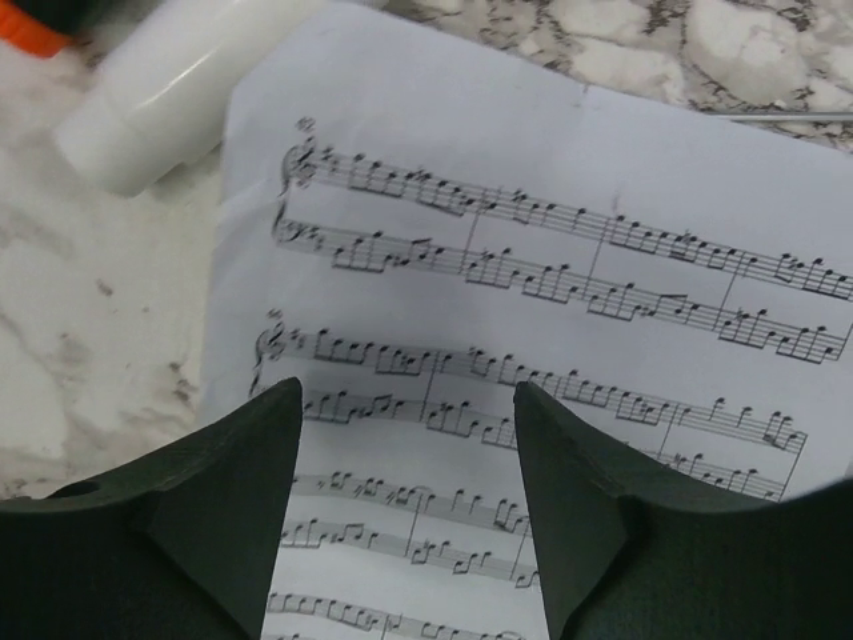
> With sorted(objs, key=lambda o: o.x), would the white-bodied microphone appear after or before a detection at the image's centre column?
before
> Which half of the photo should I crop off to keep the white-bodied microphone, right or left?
right
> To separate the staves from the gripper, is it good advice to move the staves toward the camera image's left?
no
